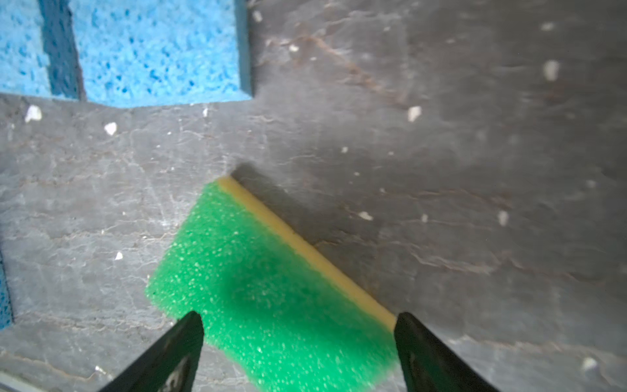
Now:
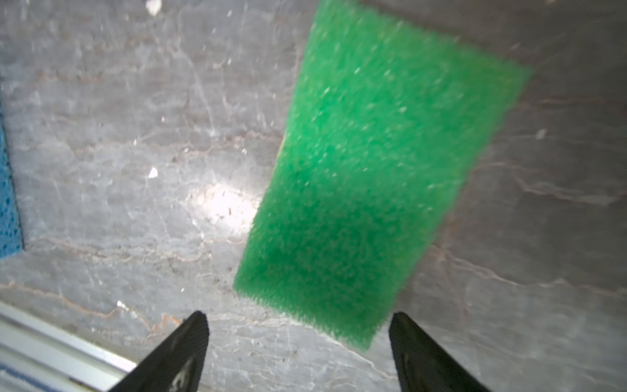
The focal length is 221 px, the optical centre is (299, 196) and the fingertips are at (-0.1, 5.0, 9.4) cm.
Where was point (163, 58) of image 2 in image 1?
[121, 167]
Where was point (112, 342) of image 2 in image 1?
out of view
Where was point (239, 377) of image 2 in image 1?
out of view
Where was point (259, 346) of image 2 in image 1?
out of view
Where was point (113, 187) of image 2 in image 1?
[86, 268]
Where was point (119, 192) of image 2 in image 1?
[91, 272]
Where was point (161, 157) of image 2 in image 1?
[124, 243]
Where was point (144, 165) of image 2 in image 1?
[111, 250]
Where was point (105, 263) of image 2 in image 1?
[83, 332]
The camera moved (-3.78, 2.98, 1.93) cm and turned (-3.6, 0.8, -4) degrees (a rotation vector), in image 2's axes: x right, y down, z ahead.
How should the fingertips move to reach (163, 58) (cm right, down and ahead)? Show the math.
Match in image 1: (121, 167)
Lens distortion: small, but non-square pixels can throw off triangulation
Depth ≈ 10.3 cm
Right of the camera ≈ -6.3 cm
Down from the camera ≈ -6.0 cm
Offset = (right, down, depth) - fingertips = (-6.3, -6.0, 10.3) - (-0.1, 5.0, 9.4) = (-6.2, -11.0, 0.9) cm
Between the fingers? no
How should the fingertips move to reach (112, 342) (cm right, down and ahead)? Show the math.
Match in image 1: out of view, so can't triangulate
Depth ≈ 15.5 cm
Right of the camera ≈ -13.1 cm
Down from the camera ≈ 9.6 cm
Offset = (right, down, depth) - fingertips = (-13.1, 9.6, 15.5) - (-0.1, 5.0, 9.4) = (-13.0, 4.6, 6.1) cm
Between the fingers? no
